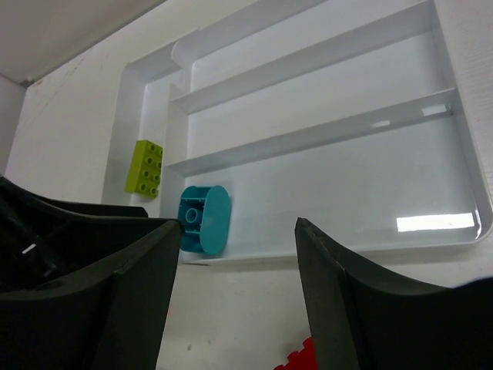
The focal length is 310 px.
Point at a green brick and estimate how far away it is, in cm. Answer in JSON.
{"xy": [144, 173], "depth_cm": 35.1}
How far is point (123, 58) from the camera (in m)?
0.501
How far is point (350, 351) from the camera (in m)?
0.073
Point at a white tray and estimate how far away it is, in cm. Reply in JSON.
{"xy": [317, 108], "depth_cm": 28.3}
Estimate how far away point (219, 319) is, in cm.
28.0
